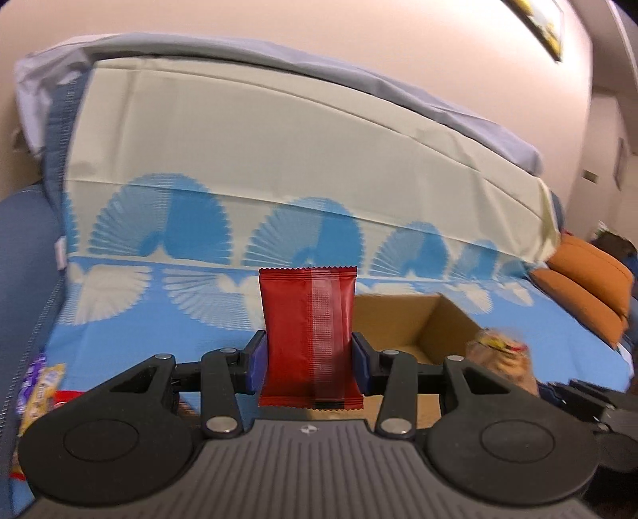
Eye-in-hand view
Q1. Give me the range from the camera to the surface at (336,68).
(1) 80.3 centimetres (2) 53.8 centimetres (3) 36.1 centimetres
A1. (2) 53.8 centimetres

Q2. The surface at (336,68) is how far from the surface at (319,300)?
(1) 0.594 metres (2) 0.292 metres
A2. (1) 0.594 metres

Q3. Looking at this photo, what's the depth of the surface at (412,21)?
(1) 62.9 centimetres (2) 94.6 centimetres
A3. (1) 62.9 centimetres

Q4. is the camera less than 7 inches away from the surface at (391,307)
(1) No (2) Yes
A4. (1) No

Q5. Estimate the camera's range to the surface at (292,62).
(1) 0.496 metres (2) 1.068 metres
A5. (1) 0.496 metres

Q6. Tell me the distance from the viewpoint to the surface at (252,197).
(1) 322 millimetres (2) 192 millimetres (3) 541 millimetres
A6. (3) 541 millimetres

